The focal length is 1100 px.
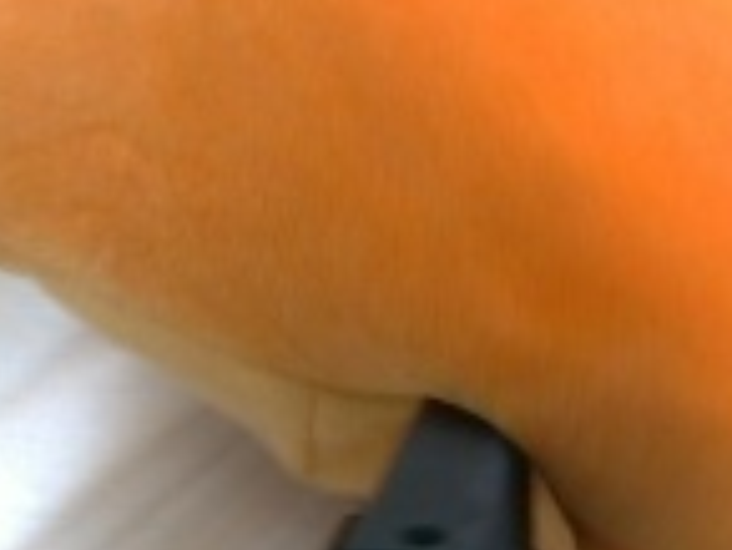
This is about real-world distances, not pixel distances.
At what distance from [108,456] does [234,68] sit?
9.1 cm

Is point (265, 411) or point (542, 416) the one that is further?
point (265, 411)

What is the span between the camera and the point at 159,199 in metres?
0.09

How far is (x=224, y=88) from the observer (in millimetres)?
85

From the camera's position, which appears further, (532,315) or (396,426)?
(396,426)

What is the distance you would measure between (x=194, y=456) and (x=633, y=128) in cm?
10.2

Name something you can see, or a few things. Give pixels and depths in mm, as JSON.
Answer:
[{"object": "plush", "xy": [512, 174], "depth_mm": 76}]

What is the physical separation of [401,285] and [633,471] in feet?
0.07

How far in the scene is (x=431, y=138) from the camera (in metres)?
0.08

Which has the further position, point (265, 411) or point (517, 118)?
point (265, 411)

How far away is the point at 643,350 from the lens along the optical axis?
0.248ft

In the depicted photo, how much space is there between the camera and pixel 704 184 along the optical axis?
0.235 feet

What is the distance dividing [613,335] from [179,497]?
0.10 metres

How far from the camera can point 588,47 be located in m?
0.09

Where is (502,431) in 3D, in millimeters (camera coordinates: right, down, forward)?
(11, 12, 87)

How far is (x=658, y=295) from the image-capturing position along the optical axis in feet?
0.24

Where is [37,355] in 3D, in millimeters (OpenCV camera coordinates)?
(-45, 12, 172)

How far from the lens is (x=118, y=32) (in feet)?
0.29
